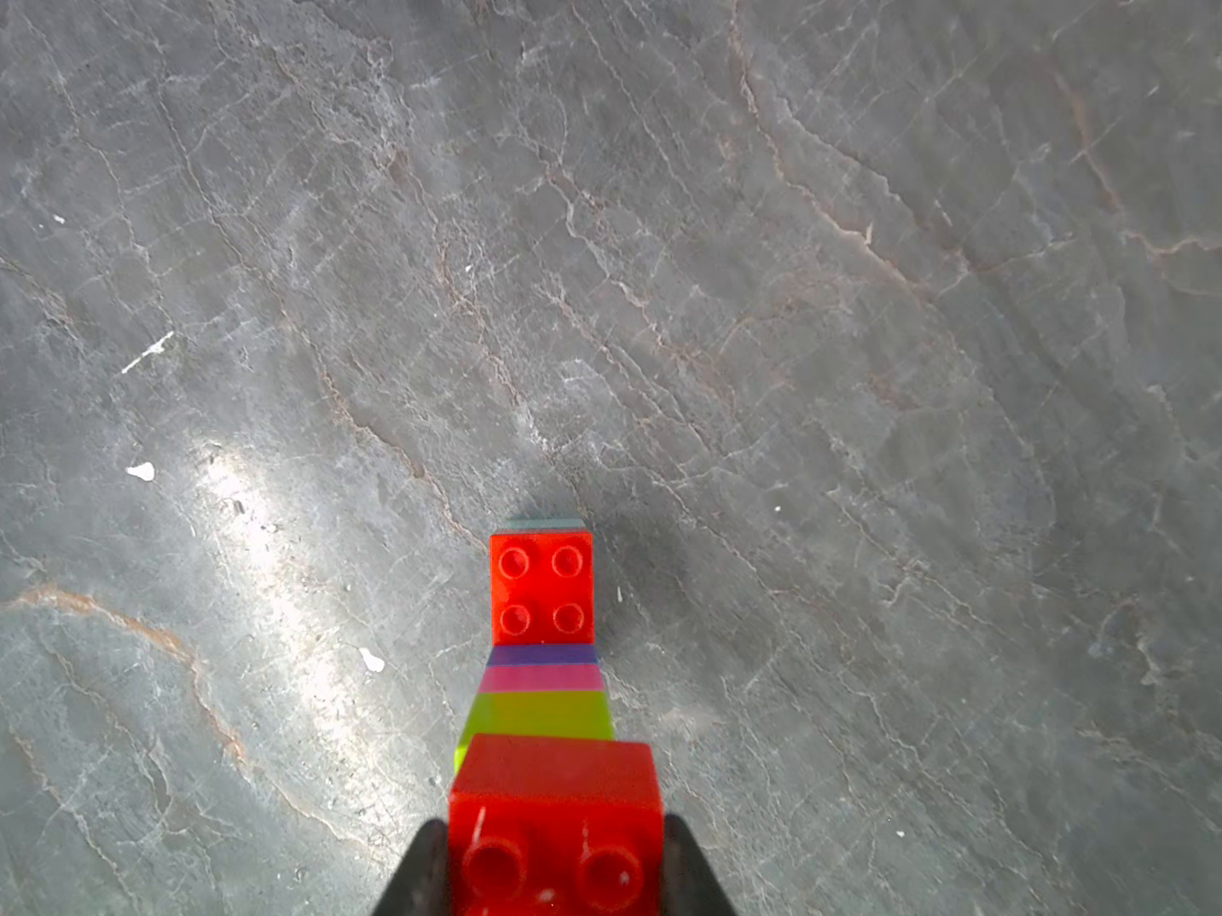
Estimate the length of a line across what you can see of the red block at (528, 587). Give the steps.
Actual size ≈ 3.1 cm
Edges: (491, 589), (593, 586)
Size in pixels = sqrt((593 - 491)^2 + (589 - 586)^2) = 102 px
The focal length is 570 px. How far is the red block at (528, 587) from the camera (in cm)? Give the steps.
Depth = focal length * actual size / size in pixels = 570 * 3.1 / 102 = 17.3 cm
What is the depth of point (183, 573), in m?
0.233
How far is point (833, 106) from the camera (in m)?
0.225
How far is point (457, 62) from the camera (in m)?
0.224
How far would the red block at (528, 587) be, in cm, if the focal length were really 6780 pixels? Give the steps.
Depth = focal length * actual size / size in pixels = 6780 * 3.1 / 102 = 206.1 cm
